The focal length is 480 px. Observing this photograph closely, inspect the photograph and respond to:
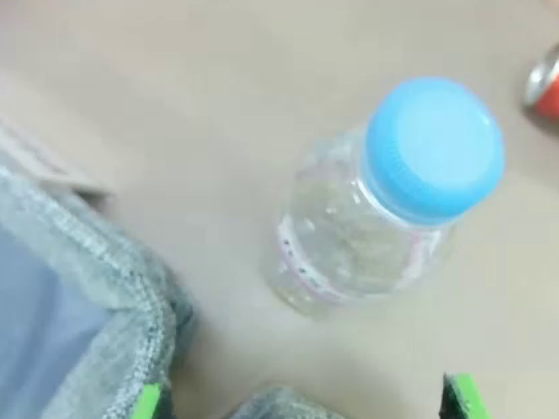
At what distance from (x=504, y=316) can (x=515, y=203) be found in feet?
0.236

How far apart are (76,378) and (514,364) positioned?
246mm

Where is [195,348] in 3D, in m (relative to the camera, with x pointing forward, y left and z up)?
(0.240, 0.044, -0.071)

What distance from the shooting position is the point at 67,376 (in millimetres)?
221

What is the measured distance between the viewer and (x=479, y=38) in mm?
308

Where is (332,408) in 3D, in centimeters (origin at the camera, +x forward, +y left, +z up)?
(24.0, -2.8, -10.5)

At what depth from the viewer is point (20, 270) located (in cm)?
23.5

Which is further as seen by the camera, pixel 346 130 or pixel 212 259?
pixel 346 130

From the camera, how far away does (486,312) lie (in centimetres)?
26.2

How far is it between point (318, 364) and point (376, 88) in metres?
0.166

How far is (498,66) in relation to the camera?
0.998 ft

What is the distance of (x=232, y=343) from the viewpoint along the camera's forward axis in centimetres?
24.3

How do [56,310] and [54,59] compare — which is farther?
[54,59]

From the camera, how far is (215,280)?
249 millimetres

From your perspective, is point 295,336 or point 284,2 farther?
point 284,2

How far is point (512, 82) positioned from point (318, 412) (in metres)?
0.251

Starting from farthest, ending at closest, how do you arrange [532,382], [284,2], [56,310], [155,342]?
1. [284,2]
2. [532,382]
3. [56,310]
4. [155,342]

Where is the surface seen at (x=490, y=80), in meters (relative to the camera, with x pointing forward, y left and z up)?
(0.300, -0.141, 0.090)

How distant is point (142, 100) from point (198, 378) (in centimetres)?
15.7

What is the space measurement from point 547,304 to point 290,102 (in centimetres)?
20.2

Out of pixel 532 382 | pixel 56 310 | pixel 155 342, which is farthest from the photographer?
pixel 532 382

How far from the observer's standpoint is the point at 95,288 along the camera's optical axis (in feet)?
0.720

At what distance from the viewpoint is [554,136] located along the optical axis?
11.69 inches
